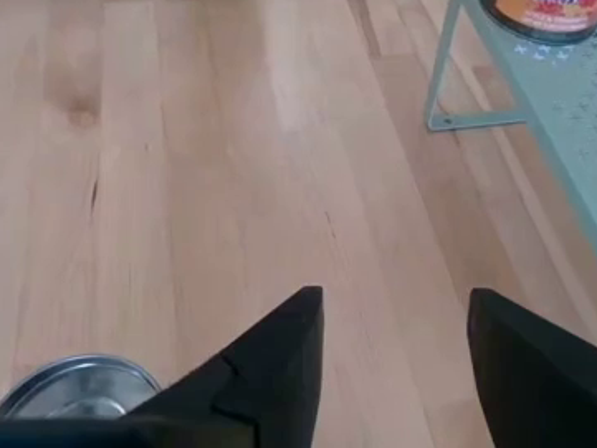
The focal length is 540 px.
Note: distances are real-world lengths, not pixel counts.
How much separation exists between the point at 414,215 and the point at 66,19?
0.371m

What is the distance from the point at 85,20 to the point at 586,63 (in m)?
0.436

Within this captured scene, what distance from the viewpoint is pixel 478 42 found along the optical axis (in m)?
0.519

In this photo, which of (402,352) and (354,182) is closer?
(402,352)

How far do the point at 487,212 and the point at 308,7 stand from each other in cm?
28.3

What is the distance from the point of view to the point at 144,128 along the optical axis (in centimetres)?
44.5

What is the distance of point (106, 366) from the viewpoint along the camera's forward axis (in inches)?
9.76

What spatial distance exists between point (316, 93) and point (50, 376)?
0.316 metres

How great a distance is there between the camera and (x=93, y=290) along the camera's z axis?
365 mm

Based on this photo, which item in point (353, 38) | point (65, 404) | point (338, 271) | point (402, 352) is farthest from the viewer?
point (353, 38)

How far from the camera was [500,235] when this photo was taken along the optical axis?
39.2 centimetres

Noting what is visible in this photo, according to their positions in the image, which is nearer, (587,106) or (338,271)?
(587,106)

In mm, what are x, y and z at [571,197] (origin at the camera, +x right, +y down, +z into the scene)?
(134, -13, 252)

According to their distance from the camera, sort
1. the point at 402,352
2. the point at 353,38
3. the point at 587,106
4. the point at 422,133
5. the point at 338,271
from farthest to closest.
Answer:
the point at 353,38 → the point at 422,133 → the point at 338,271 → the point at 402,352 → the point at 587,106

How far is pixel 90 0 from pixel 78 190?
23.1 centimetres

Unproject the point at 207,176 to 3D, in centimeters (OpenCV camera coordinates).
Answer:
(-6.8, -3.7, 42.0)

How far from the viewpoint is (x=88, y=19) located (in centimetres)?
51.9

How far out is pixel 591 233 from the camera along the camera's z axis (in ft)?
0.790

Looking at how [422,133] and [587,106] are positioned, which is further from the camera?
[422,133]

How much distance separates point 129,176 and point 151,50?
0.474 ft

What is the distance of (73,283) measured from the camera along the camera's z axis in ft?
1.206

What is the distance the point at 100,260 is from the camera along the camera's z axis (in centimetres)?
37.7

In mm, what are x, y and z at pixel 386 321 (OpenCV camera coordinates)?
(59, 65, 354)
